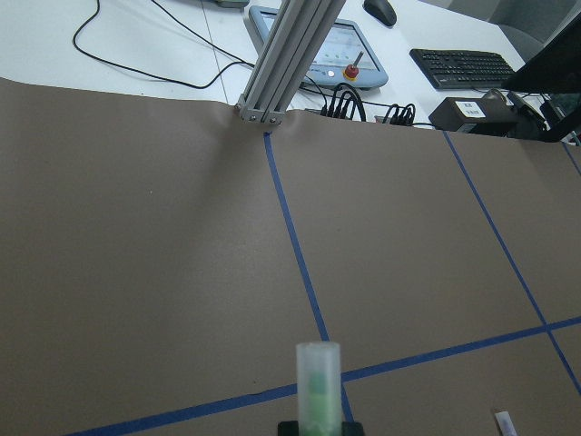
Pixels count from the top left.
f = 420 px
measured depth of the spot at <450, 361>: 21.5 inches.
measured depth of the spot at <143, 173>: 19.9 inches.
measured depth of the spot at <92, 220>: 17.8 inches.
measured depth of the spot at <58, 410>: 14.0 inches.
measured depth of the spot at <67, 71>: 26.5 inches.
